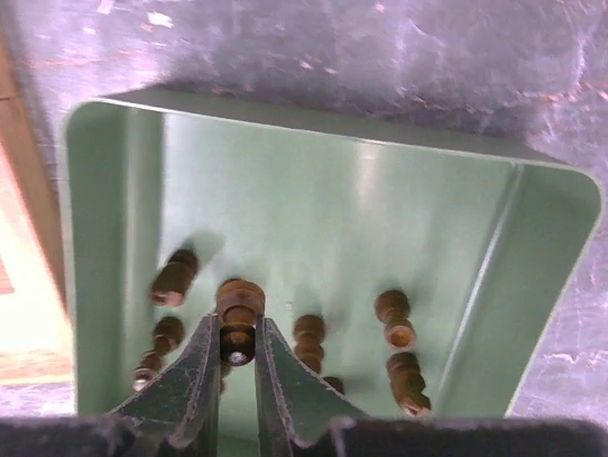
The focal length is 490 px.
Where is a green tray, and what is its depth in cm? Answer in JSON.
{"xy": [331, 207], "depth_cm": 22.4}
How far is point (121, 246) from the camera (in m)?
0.241
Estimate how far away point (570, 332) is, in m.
0.236
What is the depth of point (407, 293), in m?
0.237
